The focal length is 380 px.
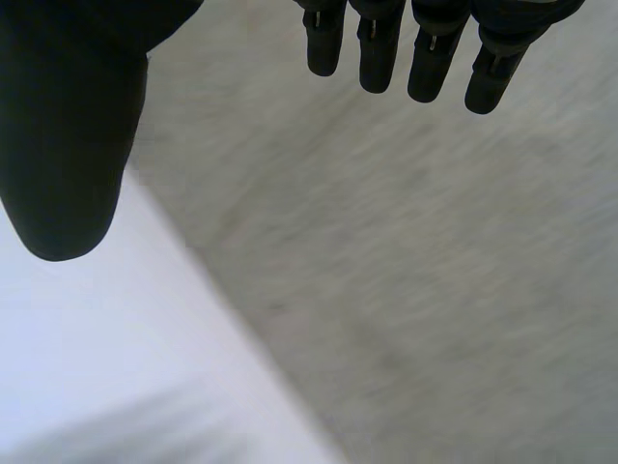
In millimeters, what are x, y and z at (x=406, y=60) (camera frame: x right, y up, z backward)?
(180, 302, -680)

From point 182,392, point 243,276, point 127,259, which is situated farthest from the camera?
point 243,276

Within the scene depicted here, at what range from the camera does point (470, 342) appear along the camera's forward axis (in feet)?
1.849

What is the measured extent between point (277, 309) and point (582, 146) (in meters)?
0.548

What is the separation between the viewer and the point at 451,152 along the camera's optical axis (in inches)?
24.80

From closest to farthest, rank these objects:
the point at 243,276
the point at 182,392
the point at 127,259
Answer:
the point at 182,392
the point at 127,259
the point at 243,276

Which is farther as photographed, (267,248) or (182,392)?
(267,248)

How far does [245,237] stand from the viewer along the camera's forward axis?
67.7cm

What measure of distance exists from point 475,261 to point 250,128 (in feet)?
1.506

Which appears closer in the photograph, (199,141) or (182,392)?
(182,392)

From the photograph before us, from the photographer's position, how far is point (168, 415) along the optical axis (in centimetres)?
40.4

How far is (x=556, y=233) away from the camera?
57.0 centimetres

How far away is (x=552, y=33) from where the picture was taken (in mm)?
633

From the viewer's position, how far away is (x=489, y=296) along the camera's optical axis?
572 millimetres

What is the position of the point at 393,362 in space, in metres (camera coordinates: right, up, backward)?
(0.134, -0.204, -0.581)

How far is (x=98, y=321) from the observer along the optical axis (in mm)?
416

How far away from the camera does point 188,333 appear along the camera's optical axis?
1.811 ft

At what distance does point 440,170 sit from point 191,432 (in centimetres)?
51.7

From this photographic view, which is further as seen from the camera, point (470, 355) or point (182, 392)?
point (470, 355)

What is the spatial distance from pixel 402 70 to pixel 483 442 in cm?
60.8

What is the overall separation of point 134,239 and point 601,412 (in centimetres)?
72.8

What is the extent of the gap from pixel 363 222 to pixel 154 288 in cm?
34.3

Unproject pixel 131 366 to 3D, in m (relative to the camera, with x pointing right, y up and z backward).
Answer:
(-0.188, -0.149, -0.409)
